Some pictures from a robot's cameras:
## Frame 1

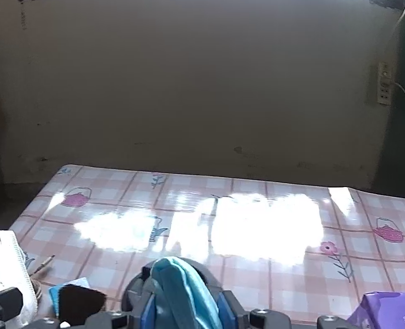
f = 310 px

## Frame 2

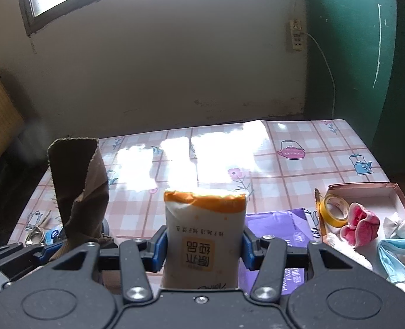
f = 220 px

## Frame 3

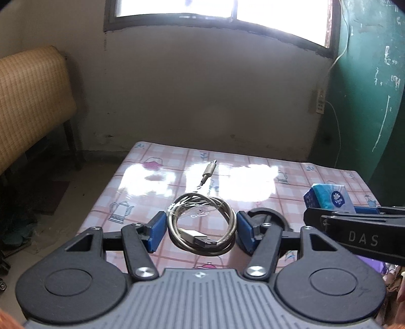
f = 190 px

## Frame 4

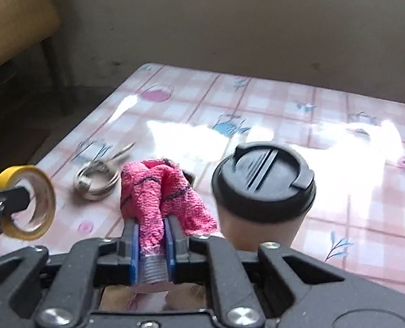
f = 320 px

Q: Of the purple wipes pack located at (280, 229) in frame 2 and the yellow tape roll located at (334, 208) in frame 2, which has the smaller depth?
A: the purple wipes pack
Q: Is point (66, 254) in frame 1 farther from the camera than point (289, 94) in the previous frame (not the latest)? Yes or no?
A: no
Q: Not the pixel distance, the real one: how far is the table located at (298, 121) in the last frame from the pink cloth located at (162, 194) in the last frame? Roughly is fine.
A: 399 mm
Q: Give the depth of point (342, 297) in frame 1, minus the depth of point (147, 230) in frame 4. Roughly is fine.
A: 231 mm
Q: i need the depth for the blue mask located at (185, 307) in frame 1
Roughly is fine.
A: 118 mm
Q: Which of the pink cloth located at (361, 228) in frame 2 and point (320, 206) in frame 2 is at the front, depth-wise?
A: the pink cloth located at (361, 228) in frame 2
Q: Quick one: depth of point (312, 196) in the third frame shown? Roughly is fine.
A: 154 mm
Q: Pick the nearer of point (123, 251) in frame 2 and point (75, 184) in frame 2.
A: point (123, 251) in frame 2
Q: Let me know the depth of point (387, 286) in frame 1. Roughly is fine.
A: 368 mm
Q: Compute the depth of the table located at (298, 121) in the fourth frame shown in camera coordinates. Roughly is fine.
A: 493 mm
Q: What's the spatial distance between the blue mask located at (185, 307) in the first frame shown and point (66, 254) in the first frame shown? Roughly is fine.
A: 353 mm
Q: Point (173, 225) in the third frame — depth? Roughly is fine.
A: 139 mm
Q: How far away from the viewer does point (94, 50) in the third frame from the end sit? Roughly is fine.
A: 853 mm
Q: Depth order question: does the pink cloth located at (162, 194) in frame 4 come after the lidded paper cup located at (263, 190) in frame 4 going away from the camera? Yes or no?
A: no
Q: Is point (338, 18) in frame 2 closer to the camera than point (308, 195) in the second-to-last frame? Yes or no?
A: no
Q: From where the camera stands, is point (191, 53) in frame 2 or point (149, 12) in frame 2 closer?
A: point (149, 12) in frame 2
